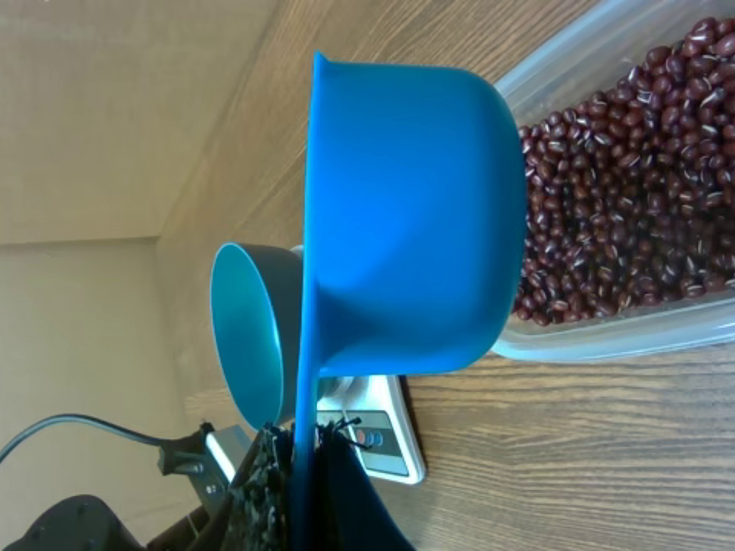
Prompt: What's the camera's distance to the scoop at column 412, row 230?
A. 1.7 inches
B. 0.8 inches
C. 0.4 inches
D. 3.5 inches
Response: D. 3.5 inches

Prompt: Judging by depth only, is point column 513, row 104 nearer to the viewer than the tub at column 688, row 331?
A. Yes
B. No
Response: B. No

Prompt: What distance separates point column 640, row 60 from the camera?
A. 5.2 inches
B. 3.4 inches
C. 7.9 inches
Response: C. 7.9 inches

